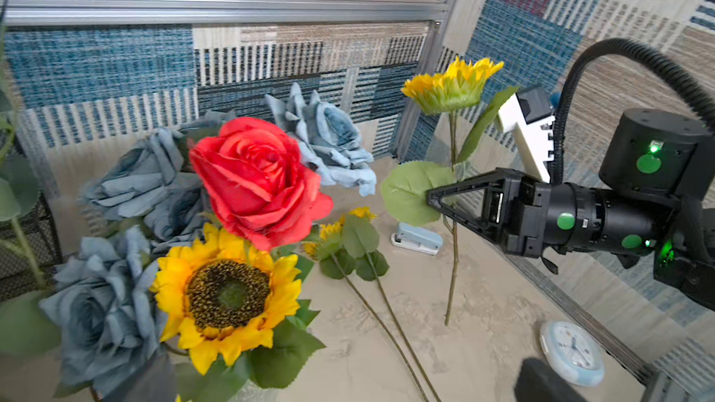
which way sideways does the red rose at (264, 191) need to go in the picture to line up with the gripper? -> right
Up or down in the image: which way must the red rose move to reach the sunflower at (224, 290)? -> down
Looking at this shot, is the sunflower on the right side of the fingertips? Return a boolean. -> False
